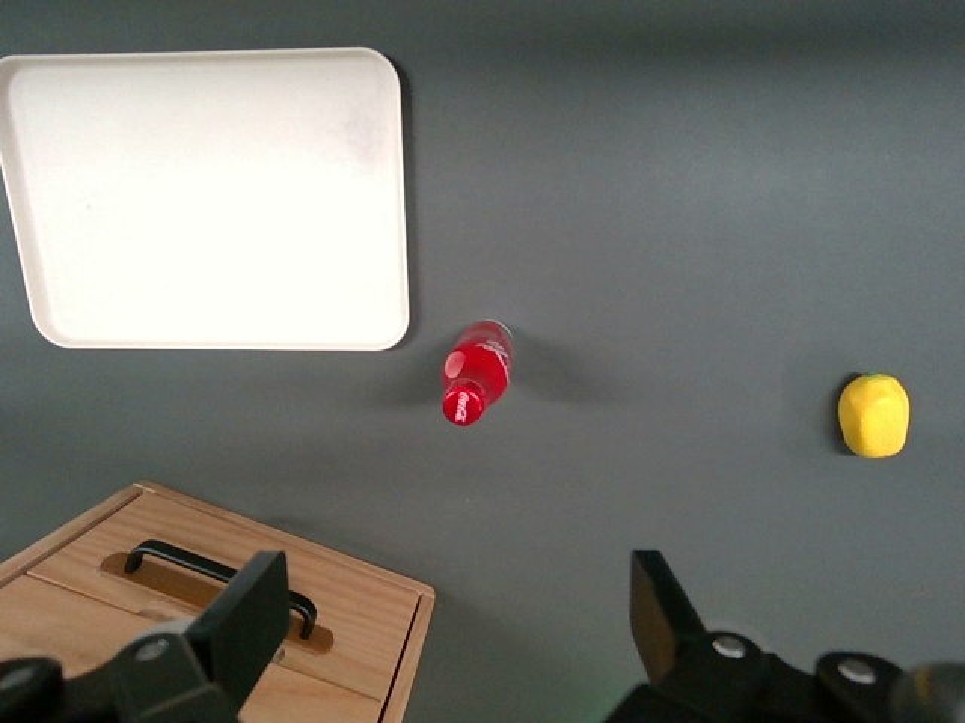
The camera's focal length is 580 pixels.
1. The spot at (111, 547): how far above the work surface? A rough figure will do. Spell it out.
One hundred eleven millimetres
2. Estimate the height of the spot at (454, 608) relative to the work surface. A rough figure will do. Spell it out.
Zero millimetres
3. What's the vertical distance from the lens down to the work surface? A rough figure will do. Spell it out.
Five hundred forty-seven millimetres
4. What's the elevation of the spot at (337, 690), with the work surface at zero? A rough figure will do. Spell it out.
One hundred seventy-one millimetres
